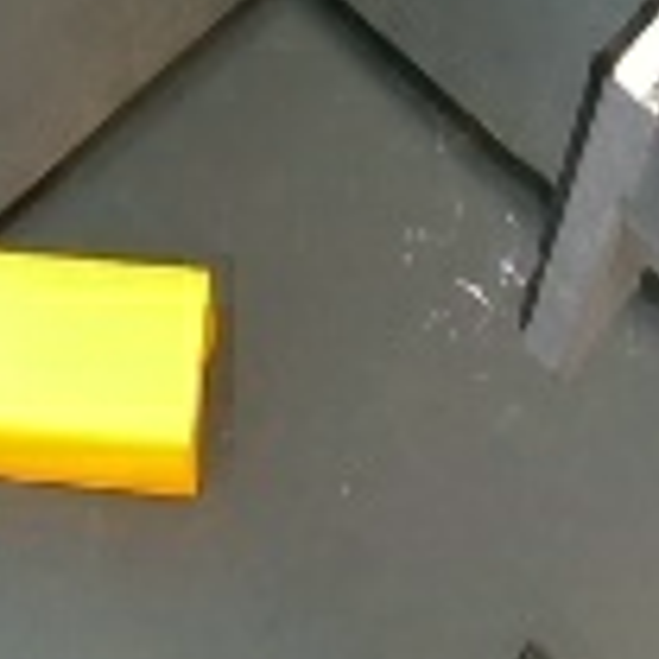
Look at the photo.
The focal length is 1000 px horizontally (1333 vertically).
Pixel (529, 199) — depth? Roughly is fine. 37 centimeters
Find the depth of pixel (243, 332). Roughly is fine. 34 centimeters
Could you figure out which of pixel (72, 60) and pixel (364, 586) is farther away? pixel (72, 60)
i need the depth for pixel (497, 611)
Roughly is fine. 30 centimeters
